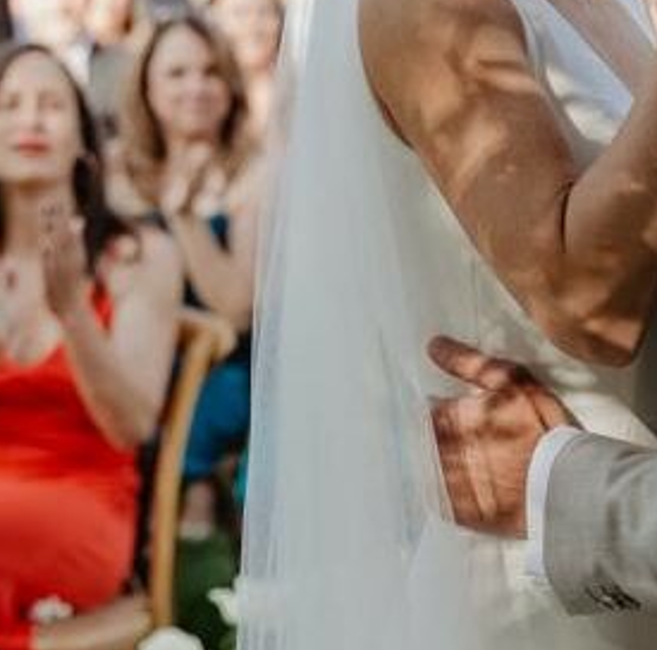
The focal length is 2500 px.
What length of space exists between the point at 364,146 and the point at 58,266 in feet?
9.24

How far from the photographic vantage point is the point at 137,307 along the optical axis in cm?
570

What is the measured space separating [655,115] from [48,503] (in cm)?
334

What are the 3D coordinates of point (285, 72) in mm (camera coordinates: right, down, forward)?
(-52, -305, 3044)

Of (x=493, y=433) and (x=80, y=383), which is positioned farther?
(x=80, y=383)

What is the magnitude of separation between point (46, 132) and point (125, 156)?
1590mm

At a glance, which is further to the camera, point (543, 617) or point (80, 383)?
point (80, 383)

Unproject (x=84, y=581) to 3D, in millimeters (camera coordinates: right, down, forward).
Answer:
(-534, 563, 5469)

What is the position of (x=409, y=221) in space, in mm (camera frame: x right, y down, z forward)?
(88, -112, 2705)

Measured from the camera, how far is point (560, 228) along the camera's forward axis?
8.00 feet

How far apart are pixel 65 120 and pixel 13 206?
24 cm

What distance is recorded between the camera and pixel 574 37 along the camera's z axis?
106 inches

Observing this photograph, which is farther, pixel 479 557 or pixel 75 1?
pixel 75 1

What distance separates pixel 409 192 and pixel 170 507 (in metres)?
3.07

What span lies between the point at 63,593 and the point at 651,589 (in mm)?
3331

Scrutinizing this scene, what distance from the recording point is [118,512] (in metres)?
5.63

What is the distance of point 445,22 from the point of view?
2.59 meters

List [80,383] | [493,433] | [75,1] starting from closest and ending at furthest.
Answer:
[493,433]
[80,383]
[75,1]

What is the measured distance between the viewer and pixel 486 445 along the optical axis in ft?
8.33

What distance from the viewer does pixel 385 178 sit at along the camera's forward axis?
8.86 ft

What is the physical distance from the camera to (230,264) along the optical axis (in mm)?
6914

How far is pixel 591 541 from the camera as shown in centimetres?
229

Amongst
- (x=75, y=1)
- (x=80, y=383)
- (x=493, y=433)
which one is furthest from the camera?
(x=75, y=1)
